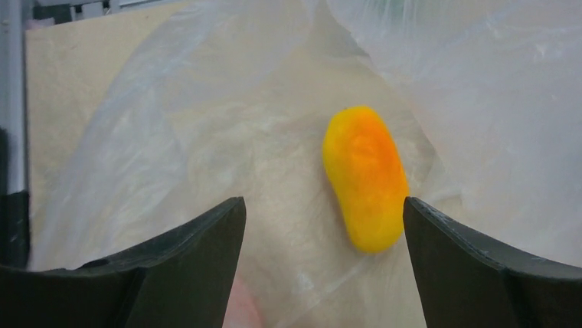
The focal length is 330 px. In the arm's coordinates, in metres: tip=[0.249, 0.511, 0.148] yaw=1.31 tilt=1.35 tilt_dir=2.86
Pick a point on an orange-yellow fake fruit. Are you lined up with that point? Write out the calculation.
Orange-yellow fake fruit: pixel (364, 178)
Where the gripper would land if it went straight down: (310, 266)
Error right in the image ≈ 0.037 m
Error up in the image ≈ 0.053 m
Image right, in the arm's axes = (cos(yaw), sin(yaw)) = (cos(1.31), sin(1.31)) = (0.258, 0.966)
Image up, in the arm's axes = (-sin(yaw), cos(yaw)) = (-0.966, 0.258)
Move = error right × image right + error up × image up = 0.037 × (0.258, 0.966) + 0.053 × (-0.966, 0.258) = (-0.042, 0.049) m
New position = tip + move = (0.249, 0.511) + (-0.042, 0.049) = (0.207, 0.560) m
Distance to move = √((-0.042)² + 0.049²) = 0.065 m
Lined up (within 0.02 m)? 0.065 ≥ 0.02, so no
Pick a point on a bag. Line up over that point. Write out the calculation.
Bag: pixel (495, 75)
Where the gripper would land if it went straight down: (310, 266)
Error right in the image ≈ 0.198 m
Error up in the image ≈ 0.202 m
Image right, in the arm's axes = (cos(yaw), sin(yaw)) = (cos(1.31), sin(1.31)) = (0.258, 0.966)
Image up, in the arm's axes = (-sin(yaw), cos(yaw)) = (-0.966, 0.258)
Move = error right × image right + error up × image up = 0.198 × (0.258, 0.966) + 0.202 × (-0.966, 0.258) = (-0.144, 0.243) m
New position = tip + move = (0.249, 0.511) + (-0.144, 0.243) = (0.105, 0.754) m
Distance to move = √((-0.144)² + 0.243²) = 0.282 m
Lined up already (within 0.02 m)? 0.282 ≥ 0.02, so no
